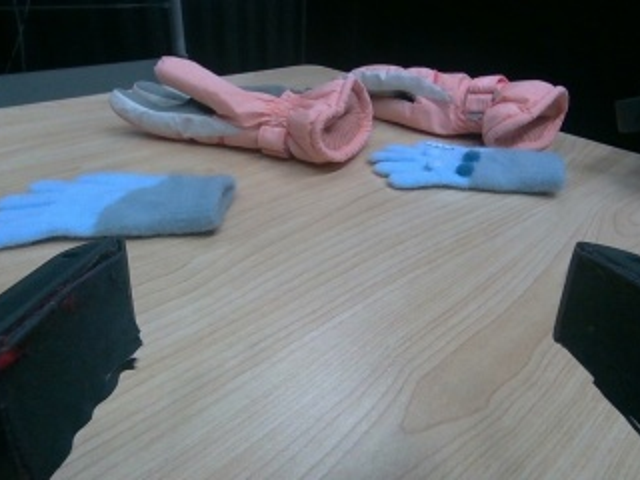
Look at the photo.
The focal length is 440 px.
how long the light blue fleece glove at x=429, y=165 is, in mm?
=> 128 millimeters
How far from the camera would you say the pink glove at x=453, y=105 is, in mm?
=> 373 millimeters
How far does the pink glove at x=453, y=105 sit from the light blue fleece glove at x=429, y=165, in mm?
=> 95 millimeters
